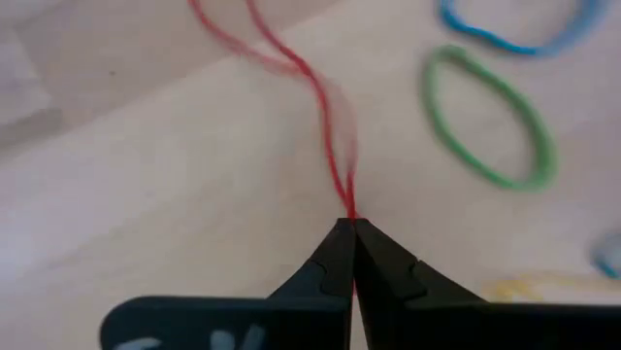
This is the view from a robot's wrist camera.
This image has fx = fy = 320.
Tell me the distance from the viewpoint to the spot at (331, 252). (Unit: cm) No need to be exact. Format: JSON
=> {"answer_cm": 8}
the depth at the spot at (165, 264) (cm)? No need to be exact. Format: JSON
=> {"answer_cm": 14}
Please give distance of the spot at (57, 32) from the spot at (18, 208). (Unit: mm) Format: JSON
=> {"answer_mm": 76}
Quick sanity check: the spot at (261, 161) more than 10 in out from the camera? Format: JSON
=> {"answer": false}
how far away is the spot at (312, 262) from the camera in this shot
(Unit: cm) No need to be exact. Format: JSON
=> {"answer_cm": 7}
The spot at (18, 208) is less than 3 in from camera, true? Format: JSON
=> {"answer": false}
